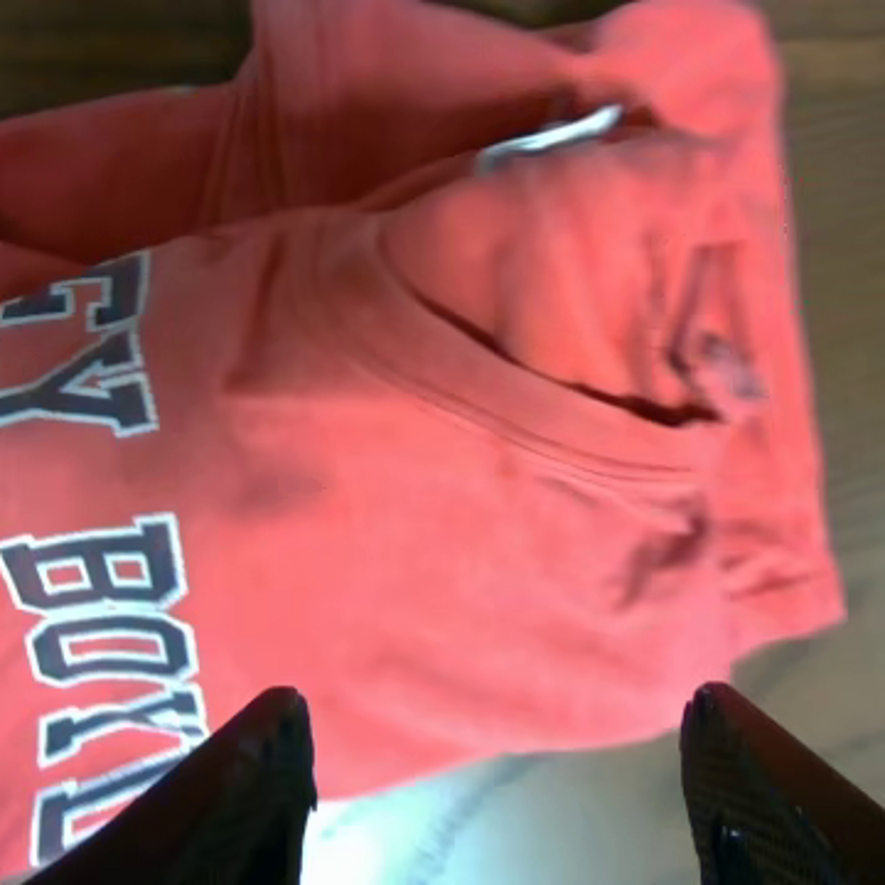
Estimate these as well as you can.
* **lateral move to align with the red fabric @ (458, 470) (metres; count right as positive):** -0.01
* **tool tip to the red fabric along axis (metres):** 0.10
